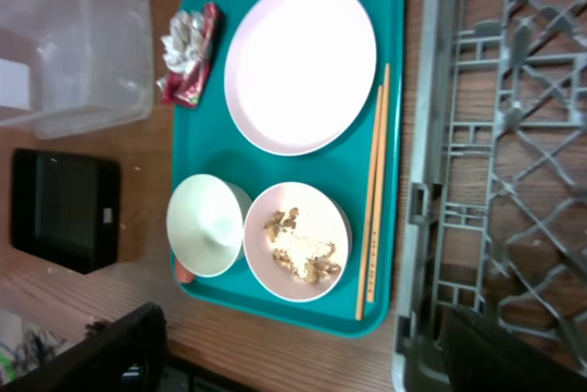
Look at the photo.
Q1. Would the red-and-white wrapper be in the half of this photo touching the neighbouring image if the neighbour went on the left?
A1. yes

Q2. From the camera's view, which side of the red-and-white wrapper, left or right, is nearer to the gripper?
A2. right

